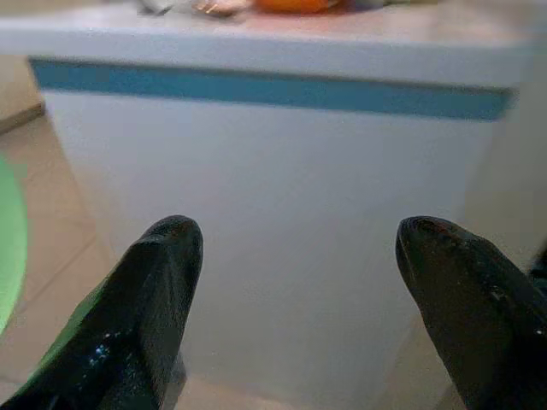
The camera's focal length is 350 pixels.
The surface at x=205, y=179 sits 425 millimetres from the camera.
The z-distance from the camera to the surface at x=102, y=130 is 413 millimetres.
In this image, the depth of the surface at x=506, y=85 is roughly 286 millimetres.
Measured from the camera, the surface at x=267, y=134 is 367 millimetres away.
